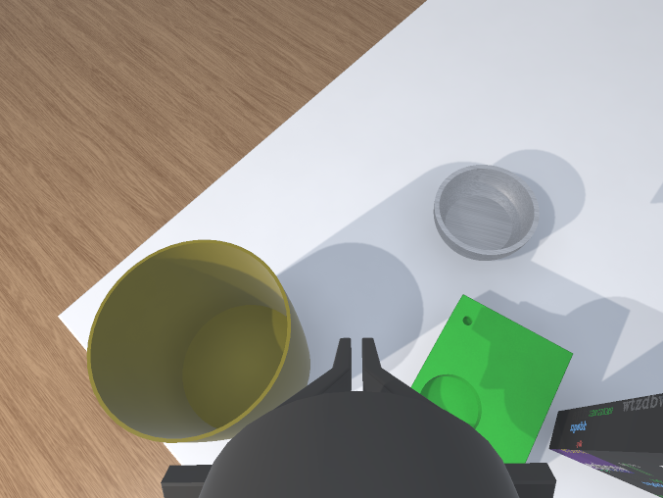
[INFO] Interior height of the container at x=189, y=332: 0.10 m
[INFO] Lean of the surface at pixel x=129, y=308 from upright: 1 degree
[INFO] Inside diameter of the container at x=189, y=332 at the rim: 0.09 m
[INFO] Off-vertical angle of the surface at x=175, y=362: 5 degrees
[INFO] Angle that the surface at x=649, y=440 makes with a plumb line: 0 degrees
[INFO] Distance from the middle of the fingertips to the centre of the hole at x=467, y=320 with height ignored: 0.08 m
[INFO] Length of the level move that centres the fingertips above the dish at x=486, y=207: 0.15 m
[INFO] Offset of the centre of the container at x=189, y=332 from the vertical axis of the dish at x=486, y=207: 0.20 m
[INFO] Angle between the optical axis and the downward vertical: 25 degrees
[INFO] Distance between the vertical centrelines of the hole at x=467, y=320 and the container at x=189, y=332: 0.15 m
